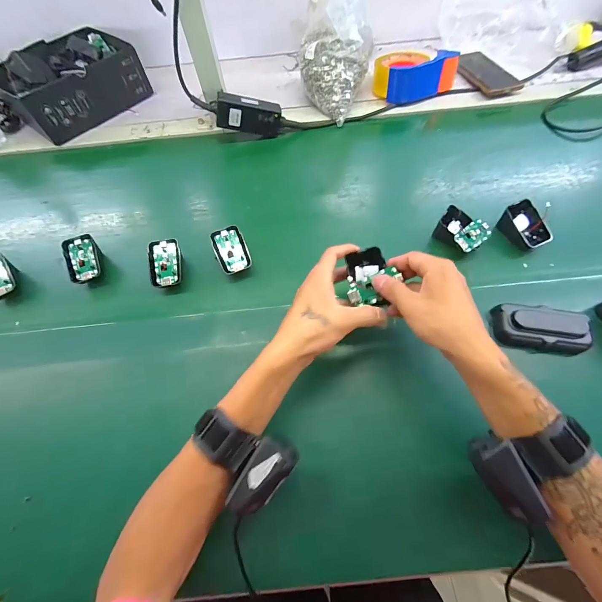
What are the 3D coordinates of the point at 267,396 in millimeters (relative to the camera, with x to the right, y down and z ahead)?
(-31, 87, 282)

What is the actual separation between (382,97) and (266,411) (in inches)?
25.39

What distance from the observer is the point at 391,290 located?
0.319 meters

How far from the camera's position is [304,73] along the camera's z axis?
58.9cm

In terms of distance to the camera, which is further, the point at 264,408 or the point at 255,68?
the point at 255,68

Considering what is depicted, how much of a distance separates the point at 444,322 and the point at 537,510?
0.534 feet

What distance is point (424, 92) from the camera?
0.621 metres

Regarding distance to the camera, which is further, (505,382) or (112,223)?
(112,223)

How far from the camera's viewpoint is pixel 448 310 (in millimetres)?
281

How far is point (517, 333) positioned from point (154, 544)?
431 millimetres

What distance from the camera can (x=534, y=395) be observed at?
255 millimetres

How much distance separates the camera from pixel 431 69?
1.945 ft

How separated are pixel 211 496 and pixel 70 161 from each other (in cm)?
75.9

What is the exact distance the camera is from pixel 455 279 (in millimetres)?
294

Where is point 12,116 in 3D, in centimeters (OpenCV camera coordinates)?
(-62.2, -39.8, 66.5)

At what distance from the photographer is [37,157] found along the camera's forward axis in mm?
653

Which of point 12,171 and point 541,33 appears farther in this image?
point 541,33

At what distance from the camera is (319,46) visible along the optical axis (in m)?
0.568

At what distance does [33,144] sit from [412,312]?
2.831 feet

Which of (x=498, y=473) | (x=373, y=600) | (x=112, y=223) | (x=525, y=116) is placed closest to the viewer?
(x=498, y=473)

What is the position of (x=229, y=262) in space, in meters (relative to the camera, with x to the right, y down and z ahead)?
(-0.103, -0.054, 0.441)

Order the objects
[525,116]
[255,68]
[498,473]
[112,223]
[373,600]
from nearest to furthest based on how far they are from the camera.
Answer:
[498,473]
[373,600]
[112,223]
[525,116]
[255,68]

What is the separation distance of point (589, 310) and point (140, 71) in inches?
35.59
